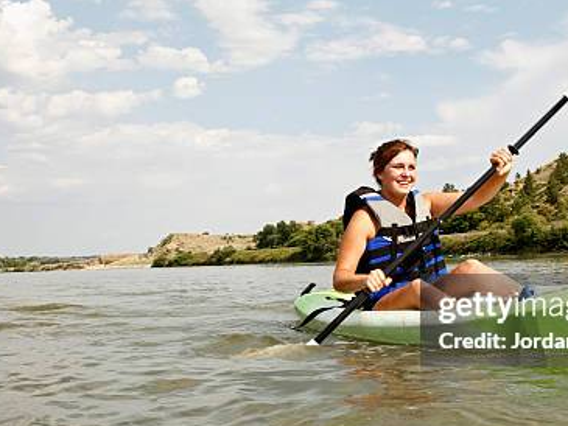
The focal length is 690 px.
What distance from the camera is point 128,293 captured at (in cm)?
1845

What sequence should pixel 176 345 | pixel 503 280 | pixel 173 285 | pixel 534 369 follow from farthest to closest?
pixel 173 285 > pixel 176 345 > pixel 503 280 > pixel 534 369

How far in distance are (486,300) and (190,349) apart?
9.58ft

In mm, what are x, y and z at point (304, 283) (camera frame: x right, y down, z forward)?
(632, 2164, 21037)

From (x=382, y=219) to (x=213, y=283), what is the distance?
18135mm

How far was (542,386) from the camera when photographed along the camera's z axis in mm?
3981

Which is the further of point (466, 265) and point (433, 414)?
point (466, 265)

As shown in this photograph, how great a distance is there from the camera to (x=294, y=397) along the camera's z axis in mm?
4160

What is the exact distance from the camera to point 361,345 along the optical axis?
620 cm

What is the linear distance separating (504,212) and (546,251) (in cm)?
2007

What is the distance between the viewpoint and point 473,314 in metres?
5.22

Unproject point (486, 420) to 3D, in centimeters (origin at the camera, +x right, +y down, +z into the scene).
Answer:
(97, 99, 323)

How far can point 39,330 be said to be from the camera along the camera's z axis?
9.14 m

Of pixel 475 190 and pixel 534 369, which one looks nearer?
pixel 534 369

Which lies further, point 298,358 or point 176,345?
point 176,345

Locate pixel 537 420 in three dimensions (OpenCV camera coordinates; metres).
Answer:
(1.21, 0.99, 3.20)

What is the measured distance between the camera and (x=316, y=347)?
6230 millimetres

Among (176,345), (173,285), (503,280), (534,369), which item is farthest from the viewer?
(173,285)

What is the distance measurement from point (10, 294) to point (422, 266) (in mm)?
16037

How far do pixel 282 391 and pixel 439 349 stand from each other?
5.77 feet

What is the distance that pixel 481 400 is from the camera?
367cm

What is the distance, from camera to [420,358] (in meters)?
5.31

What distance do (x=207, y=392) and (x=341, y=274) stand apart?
156cm
